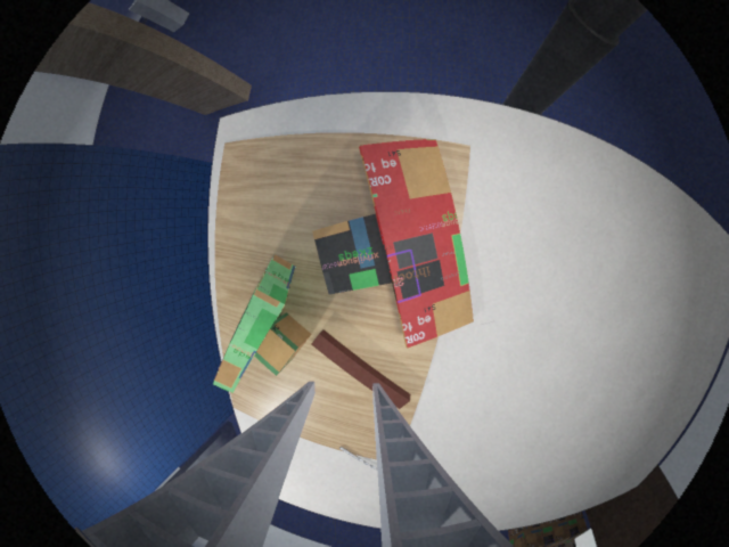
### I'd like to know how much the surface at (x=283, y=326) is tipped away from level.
Roughly 90 deg.

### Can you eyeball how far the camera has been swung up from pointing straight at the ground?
Roughly 17 deg.

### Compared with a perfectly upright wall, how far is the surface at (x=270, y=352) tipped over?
Roughly 90 deg.

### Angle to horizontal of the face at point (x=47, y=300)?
Roughly 90 deg.

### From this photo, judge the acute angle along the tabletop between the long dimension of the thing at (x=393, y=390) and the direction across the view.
Roughly 37 deg.

